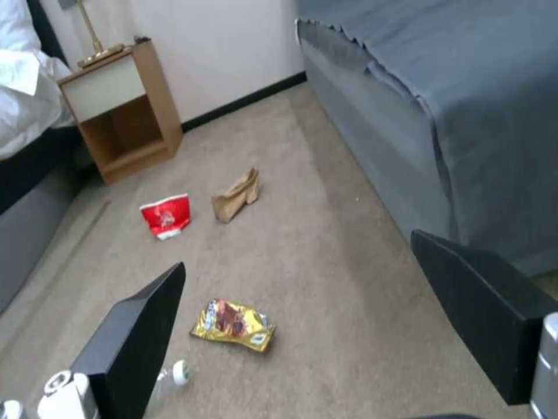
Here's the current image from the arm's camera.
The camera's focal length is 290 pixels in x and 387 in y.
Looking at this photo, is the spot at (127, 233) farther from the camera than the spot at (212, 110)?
No.

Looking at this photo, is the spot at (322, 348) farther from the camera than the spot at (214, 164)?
No.

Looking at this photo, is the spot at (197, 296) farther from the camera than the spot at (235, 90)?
No.

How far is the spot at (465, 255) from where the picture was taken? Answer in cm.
9.8

